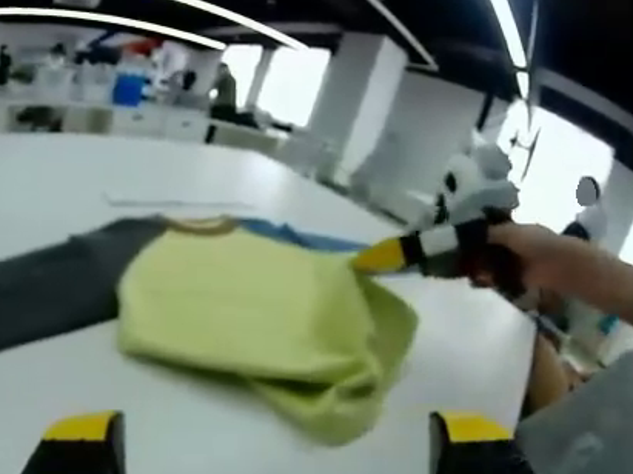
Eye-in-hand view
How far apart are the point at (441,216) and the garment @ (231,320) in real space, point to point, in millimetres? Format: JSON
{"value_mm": 960}
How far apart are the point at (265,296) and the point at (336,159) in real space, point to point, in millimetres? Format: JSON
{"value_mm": 4122}
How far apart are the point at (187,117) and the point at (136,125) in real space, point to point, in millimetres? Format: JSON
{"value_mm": 433}
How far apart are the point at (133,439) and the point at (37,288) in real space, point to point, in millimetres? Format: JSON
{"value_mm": 175}
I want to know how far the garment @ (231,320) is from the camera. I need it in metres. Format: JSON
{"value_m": 0.279}
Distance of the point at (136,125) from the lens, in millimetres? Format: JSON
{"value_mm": 1993}
